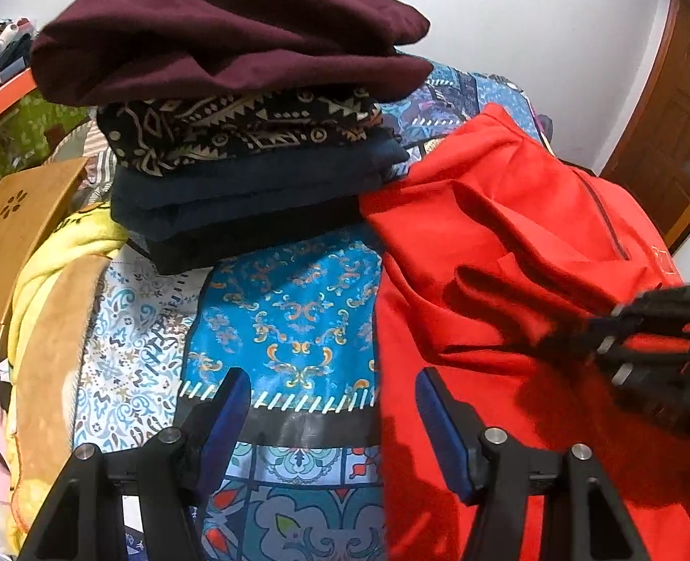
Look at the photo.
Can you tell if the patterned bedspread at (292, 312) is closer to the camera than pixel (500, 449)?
nope
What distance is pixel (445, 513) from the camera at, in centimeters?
Its depth is about 11.8 cm.
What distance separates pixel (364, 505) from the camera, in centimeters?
It's 16.2 cm away.
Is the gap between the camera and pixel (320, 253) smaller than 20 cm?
nope
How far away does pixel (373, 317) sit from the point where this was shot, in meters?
It's about 0.239 m away.
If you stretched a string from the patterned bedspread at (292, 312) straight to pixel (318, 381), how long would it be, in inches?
The distance is about 2.6 in.
